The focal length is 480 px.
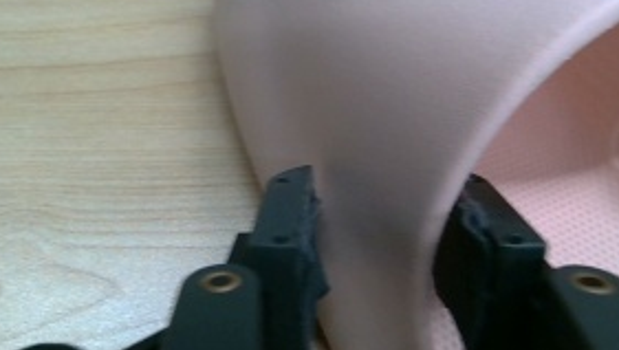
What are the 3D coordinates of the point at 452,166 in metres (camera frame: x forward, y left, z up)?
(0.073, -0.022, 0.001)

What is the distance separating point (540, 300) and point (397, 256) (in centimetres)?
2.4

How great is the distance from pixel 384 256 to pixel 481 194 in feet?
0.070

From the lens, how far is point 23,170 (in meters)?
0.123

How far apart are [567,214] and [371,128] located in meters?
0.074

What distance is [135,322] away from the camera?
4.43 inches

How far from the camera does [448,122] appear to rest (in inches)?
2.91

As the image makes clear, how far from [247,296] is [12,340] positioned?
0.072 metres

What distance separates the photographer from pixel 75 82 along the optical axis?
137 millimetres

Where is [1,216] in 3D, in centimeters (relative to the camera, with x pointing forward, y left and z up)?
(11.7, 7.5, -1.0)

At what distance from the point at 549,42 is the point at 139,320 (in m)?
0.102

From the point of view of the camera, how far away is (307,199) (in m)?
0.089

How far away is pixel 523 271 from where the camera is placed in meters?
0.073

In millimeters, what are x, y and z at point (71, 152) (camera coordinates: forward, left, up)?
(128, 62, 6)

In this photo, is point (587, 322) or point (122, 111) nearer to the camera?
point (587, 322)

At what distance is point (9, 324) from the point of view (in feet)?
0.352

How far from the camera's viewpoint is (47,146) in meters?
0.127

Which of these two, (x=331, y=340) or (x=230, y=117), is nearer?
(x=331, y=340)

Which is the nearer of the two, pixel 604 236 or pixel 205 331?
pixel 205 331

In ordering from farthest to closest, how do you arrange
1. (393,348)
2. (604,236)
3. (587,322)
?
1. (604,236)
2. (393,348)
3. (587,322)

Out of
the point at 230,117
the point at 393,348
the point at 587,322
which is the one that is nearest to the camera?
the point at 587,322

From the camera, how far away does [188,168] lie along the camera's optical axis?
0.133 meters

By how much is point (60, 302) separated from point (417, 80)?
94 mm
